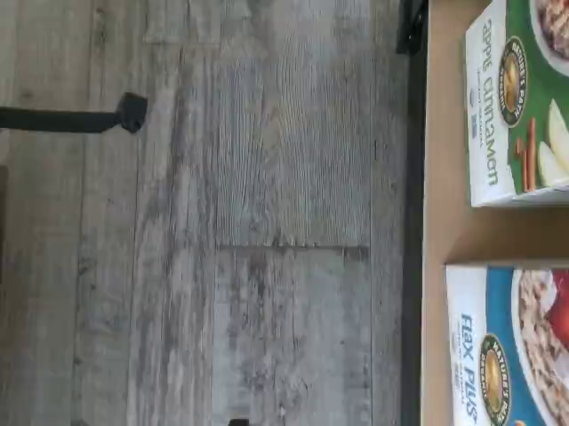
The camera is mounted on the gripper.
Let me know the depth of the point at [358, 55].
=> 18.9 in.
Depth reading at the point at [52, 30]?
=> 19.2 in.
From where this photo was taken, how far away is the point at [294, 370]?
=> 17.9 in.
